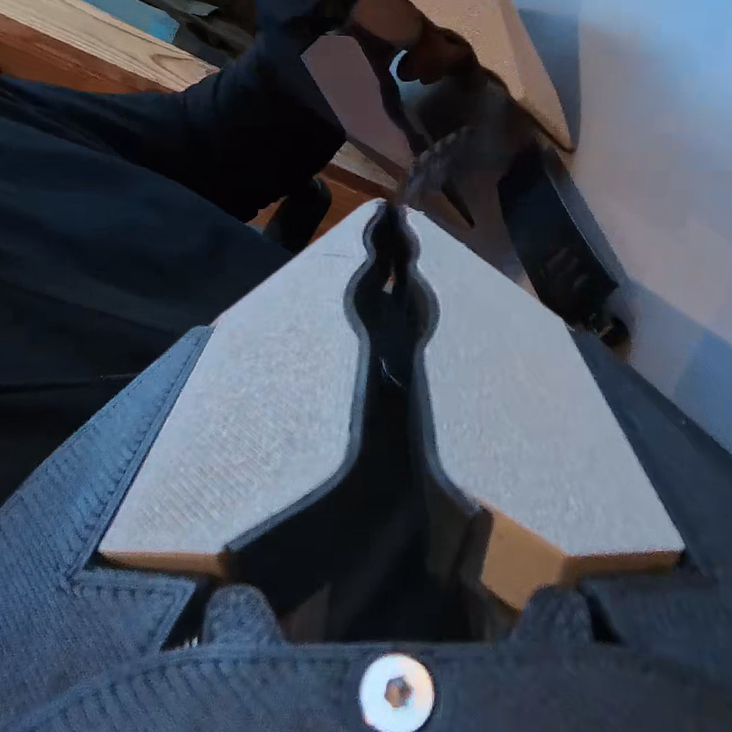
<question>Kindly provide the distance between point 136,115 and point 152,295.
[a] 191mm
[b] 284mm
[c] 424mm</question>
<answer>[a] 191mm</answer>
<question>Kindly provide the distance between point 227,507 and point 632,227.
[a] 156mm
[b] 88mm</question>
<answer>[a] 156mm</answer>
<question>Kindly provide the distance between point 384,502 and point 104,50.
[a] 3426mm
[b] 1411mm
[c] 2199mm
[d] 906mm</question>
<answer>[d] 906mm</answer>
<question>Tell which is farther away: point 136,115 or point 632,227.
[a] point 136,115
[b] point 632,227</question>
<answer>[a] point 136,115</answer>
<question>From the camera's viewpoint, is point 104,50 closer in than point 227,507?
[a] Yes
[b] No</question>
<answer>[b] No</answer>
<question>Can you tell me which is farther away, point 384,502 or point 178,194?
[a] point 384,502
[b] point 178,194</question>
<answer>[b] point 178,194</answer>
